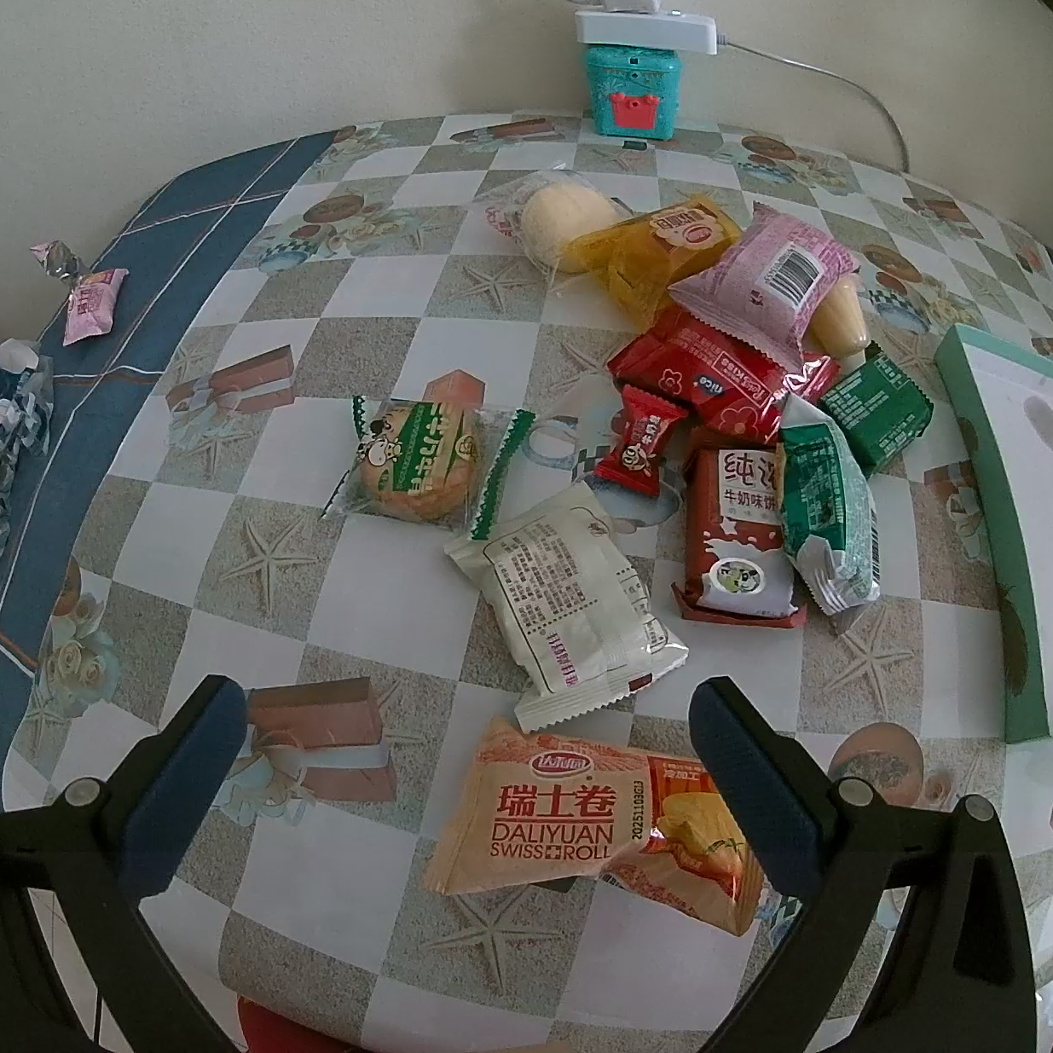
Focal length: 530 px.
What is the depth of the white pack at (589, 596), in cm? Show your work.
Actual size ≈ 5.2 cm
Edge pixels: (506, 640), (636, 572)
Size in the image = √((636 − 506)² + (640 − 572)²) = 147 px
Depth = focal length × actual size / size in the image = 530 × 5.2 / 147 = 18.7 cm
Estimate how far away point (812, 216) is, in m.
0.272
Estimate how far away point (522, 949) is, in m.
0.140
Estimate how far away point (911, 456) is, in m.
0.190
